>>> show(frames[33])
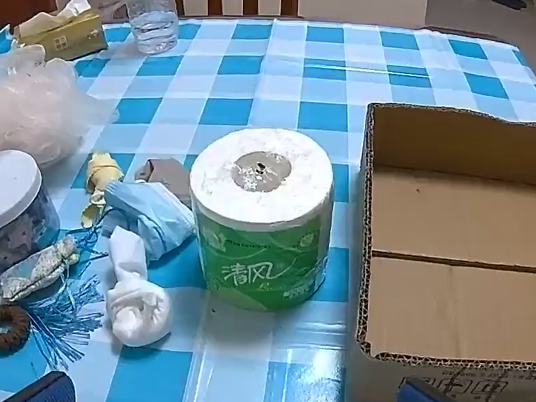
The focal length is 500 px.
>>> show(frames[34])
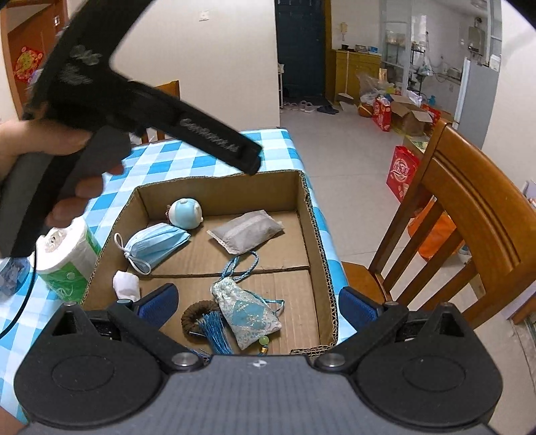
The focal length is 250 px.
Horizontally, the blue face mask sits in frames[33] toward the left.
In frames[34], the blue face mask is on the left.
